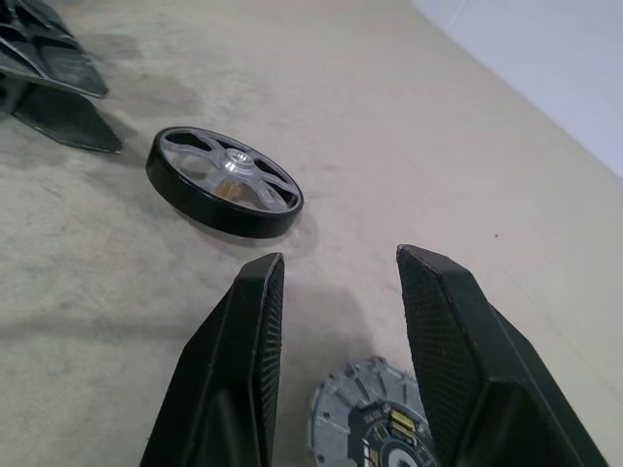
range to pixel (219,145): 0.215 m
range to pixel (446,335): 0.068 m
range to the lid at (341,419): 0.138 m
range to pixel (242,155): 0.216 m
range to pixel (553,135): 0.589 m
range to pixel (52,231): 0.171 m
